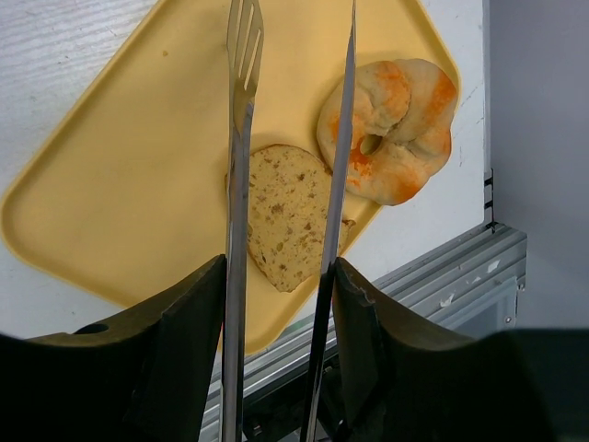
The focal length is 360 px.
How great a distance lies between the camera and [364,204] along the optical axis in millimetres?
318

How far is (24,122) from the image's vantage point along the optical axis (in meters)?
0.202

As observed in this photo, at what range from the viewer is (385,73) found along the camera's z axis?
0.245m

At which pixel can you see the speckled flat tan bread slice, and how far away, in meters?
(281, 216), 0.262 meters

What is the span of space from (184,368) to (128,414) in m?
0.027

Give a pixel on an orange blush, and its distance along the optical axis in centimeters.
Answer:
[394,87], 24.4 centimeters

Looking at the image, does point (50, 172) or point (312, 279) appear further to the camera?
point (312, 279)

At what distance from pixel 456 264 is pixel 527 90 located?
0.193 metres

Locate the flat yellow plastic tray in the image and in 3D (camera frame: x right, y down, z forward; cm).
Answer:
(101, 212), at (-12.5, -0.9, 23.1)

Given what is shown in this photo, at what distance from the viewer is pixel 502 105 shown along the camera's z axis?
0.364 metres

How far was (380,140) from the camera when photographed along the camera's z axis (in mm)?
307

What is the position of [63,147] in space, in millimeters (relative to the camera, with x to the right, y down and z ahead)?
(-136, -46, 210)

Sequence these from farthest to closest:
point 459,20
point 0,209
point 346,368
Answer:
point 459,20 → point 0,209 → point 346,368

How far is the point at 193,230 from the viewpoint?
0.261 metres

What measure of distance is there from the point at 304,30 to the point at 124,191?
0.532 ft

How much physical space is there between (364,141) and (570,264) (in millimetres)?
296

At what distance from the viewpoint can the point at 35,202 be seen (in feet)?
0.700

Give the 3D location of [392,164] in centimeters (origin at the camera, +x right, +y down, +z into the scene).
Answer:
(7.5, -4.8, 27.8)

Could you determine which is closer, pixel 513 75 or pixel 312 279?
pixel 312 279

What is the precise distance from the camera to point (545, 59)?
322 mm
